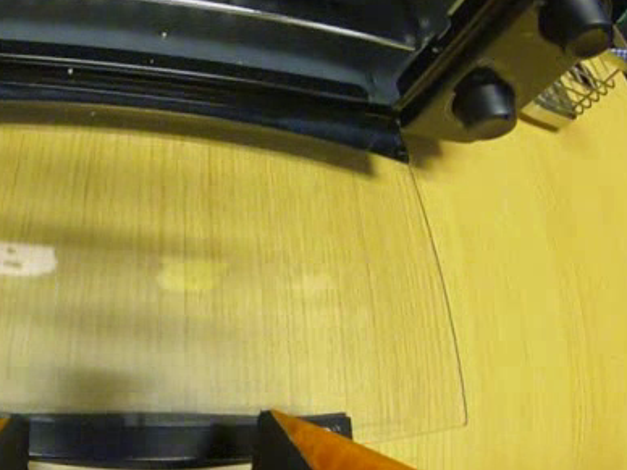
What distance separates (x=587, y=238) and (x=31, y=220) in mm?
360

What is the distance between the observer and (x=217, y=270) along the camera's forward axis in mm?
218

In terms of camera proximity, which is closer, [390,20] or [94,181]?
[94,181]

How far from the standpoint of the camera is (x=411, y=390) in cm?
23.4

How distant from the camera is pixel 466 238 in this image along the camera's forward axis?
29.0cm

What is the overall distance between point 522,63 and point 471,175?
107 mm

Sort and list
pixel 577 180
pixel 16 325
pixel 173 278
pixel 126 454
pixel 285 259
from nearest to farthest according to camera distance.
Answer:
pixel 126 454 < pixel 16 325 < pixel 173 278 < pixel 285 259 < pixel 577 180

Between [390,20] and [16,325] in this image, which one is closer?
[16,325]

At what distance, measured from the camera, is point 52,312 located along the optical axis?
17.9 centimetres

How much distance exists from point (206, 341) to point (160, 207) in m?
0.070

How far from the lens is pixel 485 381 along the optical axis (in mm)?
255

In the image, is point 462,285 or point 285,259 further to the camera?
point 462,285

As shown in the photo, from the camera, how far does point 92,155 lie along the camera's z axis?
21.4cm

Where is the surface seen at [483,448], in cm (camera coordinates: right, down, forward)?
(9.6, 12.2, 23.8)

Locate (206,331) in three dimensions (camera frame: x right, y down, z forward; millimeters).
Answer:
(-42, 45, 204)

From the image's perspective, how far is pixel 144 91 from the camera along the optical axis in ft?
0.684

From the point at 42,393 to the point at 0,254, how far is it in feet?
0.218

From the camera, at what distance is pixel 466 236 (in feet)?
0.954

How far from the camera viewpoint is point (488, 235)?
29.9 centimetres

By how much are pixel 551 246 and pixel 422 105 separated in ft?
0.495

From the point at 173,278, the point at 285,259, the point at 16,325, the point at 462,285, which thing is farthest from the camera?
the point at 462,285

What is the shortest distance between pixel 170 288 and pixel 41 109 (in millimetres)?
116

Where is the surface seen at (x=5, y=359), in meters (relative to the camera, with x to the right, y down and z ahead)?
(-0.112, 0.056, 0.164)
